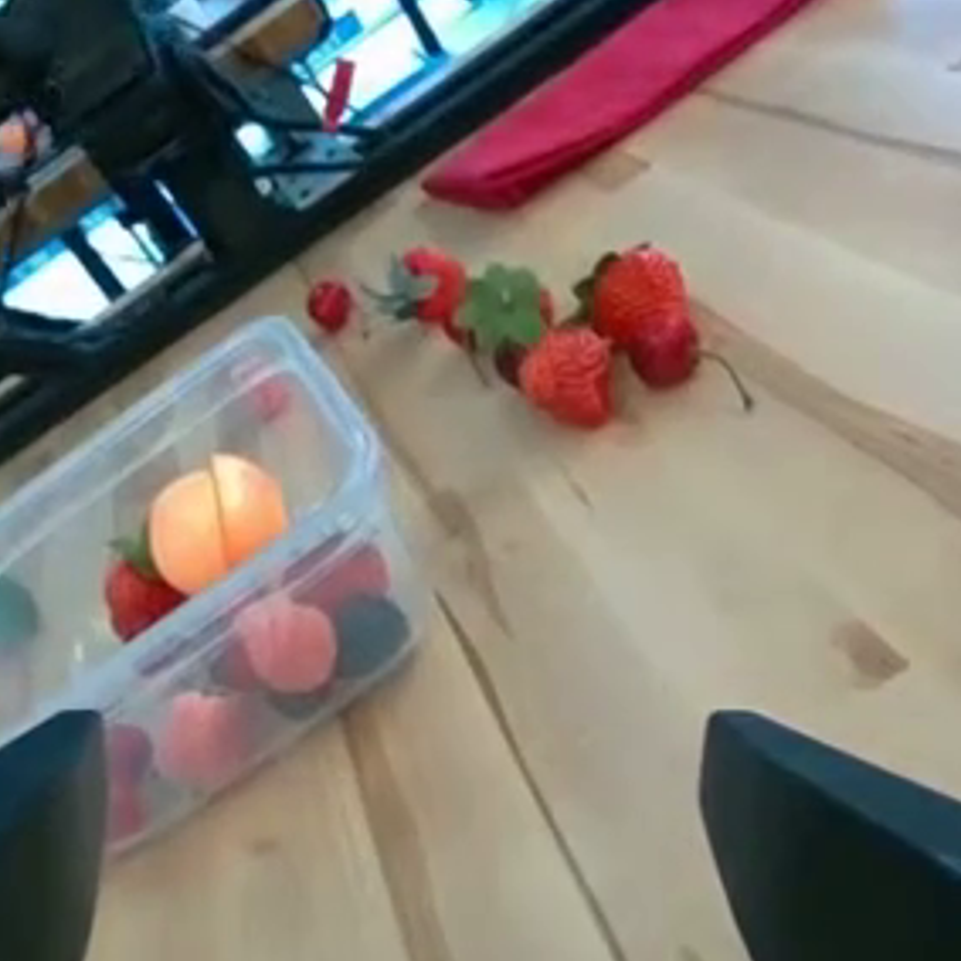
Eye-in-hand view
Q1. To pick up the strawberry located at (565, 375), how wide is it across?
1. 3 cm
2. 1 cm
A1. 1

